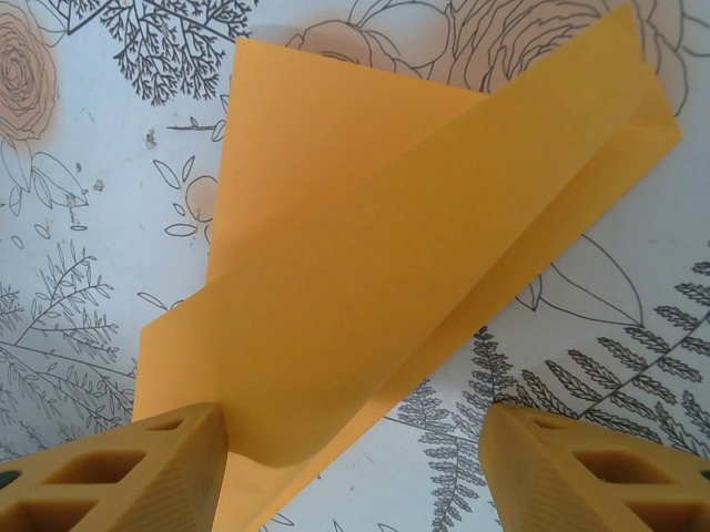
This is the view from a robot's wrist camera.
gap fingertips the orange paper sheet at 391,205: 4.8 centimeters
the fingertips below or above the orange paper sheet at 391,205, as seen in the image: below
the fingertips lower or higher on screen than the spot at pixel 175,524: higher
